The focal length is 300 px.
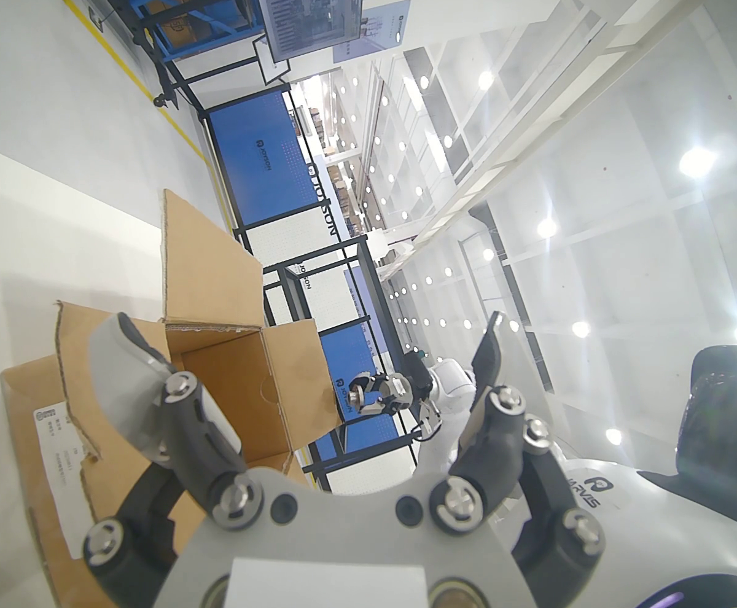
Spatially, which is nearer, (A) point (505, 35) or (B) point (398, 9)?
(B) point (398, 9)

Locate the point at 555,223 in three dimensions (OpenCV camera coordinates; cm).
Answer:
(281.4, -121.5, 451.0)

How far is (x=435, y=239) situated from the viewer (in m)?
6.715

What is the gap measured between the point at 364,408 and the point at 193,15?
11.352 feet

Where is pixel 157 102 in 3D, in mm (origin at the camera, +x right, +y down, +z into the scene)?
(-1789, -1721, 2259)

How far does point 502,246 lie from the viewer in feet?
18.370

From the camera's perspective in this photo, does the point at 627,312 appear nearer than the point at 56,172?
No

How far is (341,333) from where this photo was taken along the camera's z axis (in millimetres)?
3304

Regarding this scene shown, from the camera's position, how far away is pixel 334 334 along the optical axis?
10.830 ft

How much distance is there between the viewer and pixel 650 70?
3.078m

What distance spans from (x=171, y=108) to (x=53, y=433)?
3.537 meters

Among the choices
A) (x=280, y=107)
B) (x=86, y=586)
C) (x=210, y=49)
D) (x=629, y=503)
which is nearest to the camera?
(x=86, y=586)

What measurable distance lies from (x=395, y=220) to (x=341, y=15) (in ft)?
14.063

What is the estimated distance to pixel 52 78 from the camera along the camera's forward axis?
1.102 meters

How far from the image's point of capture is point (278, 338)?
1.792ft

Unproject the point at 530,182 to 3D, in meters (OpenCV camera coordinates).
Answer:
(2.541, -1.913, 4.678)

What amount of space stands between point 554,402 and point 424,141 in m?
5.143

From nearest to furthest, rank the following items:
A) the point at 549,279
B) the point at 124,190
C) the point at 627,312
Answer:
the point at 124,190 < the point at 627,312 < the point at 549,279

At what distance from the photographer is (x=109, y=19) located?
174.1 centimetres

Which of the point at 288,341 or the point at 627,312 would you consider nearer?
the point at 288,341

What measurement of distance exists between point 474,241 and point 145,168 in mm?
5548

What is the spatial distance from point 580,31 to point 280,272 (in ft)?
14.404

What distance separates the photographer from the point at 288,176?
3514mm
